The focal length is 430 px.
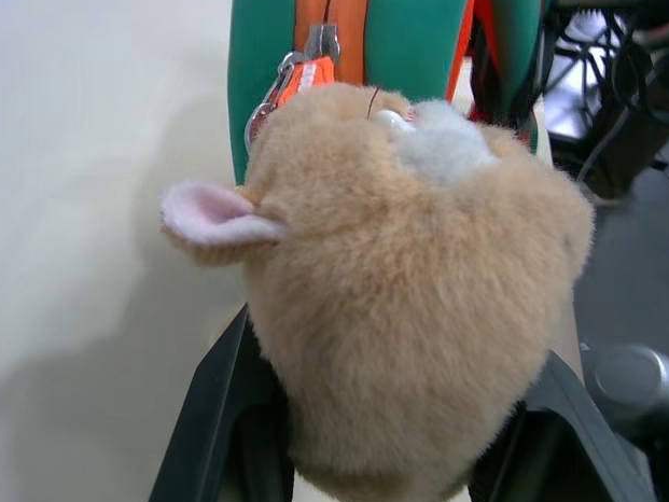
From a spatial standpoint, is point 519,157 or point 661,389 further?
point 661,389

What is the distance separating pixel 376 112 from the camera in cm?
7.4

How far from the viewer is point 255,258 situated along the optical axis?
62 mm

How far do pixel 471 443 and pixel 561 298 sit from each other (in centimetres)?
2.4

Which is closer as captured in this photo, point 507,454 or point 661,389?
point 507,454

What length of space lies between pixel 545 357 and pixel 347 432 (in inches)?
1.20

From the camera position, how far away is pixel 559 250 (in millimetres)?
60

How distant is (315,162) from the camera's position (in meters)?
0.064

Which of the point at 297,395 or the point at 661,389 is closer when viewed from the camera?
the point at 297,395

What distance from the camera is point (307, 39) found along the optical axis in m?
0.120

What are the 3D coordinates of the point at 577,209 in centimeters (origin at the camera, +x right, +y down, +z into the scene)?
(3.6, -0.6, 6.3)

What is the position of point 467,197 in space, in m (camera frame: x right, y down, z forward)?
(0.018, -0.007, 0.058)

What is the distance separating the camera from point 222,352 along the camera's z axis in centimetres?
6.6

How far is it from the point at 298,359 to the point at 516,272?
3.2 cm

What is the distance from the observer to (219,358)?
0.213 feet

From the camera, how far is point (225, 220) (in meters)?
0.062

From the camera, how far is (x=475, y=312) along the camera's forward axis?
0.055m

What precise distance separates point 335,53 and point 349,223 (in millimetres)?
78

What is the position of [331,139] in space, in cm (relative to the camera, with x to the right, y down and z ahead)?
(0.0, -1.7, 6.6)
